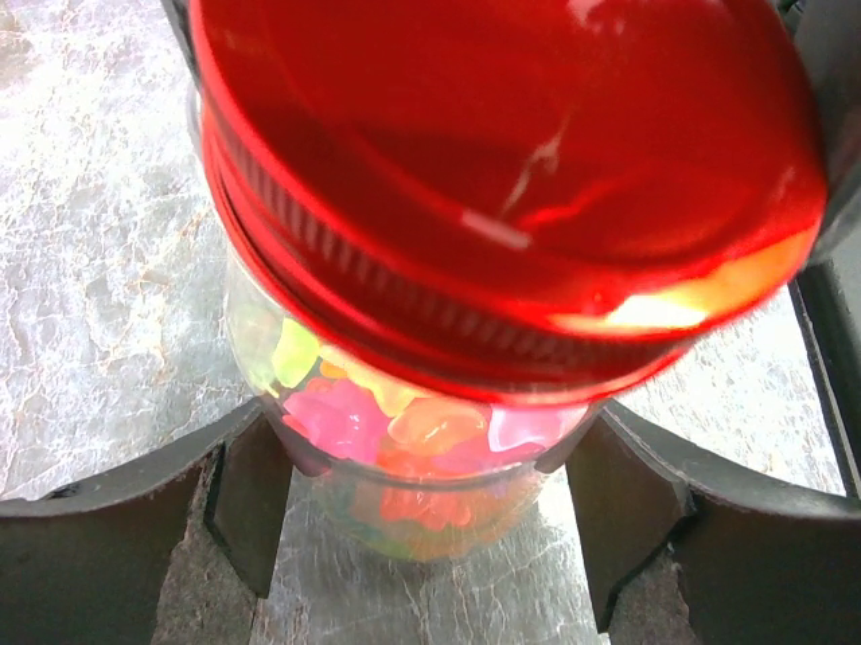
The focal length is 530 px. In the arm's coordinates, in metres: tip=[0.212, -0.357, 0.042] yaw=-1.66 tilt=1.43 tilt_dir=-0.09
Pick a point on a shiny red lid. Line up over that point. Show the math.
Shiny red lid: at (513, 198)
Going straight down, the gripper lands at: (432, 390)
Gap right in the picture ≈ 0.008 m
Gap up in the picture ≈ -0.024 m (measured parallel to the ground, though from here the point appears above the landing spot)
Picture right, in the arm's axes = (cos(yaw), sin(yaw)) = (cos(-1.66), sin(-1.66)) = (-0.089, -0.996)
Picture up, in the arm's axes = (-sin(yaw), cos(yaw)) = (0.996, -0.089)
Move = gap right · picture right + gap up · picture up = 0.008 · (-0.089, -0.996) + (-0.024) · (0.996, -0.089) = (-0.025, -0.006) m
Target = tip + move = (0.212, -0.357) + (-0.025, -0.006) = (0.187, -0.363) m
Length of the move = √((-0.025)² + (-0.006)²) = 0.026 m
Already lined up (within 0.02 m)? 0.026 ≥ 0.02, so no
